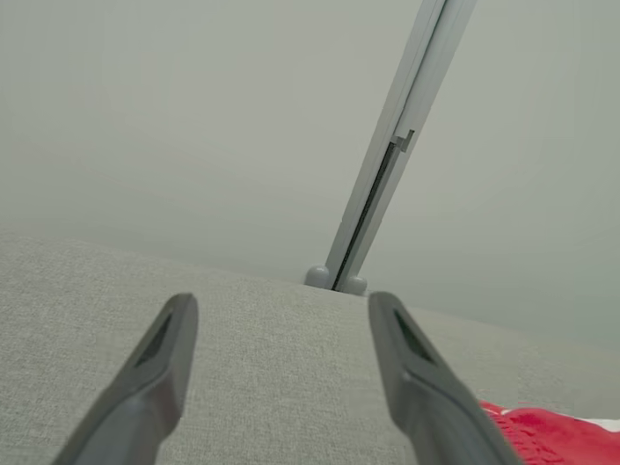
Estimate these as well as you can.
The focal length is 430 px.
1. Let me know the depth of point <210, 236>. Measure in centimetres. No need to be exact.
73 cm
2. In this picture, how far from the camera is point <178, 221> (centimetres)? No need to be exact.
71 cm
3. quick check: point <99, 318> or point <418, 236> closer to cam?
Point <99, 318>
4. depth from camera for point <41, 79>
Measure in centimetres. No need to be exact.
61 cm
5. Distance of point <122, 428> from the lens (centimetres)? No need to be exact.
6 cm
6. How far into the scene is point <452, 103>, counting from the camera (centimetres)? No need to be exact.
68 cm
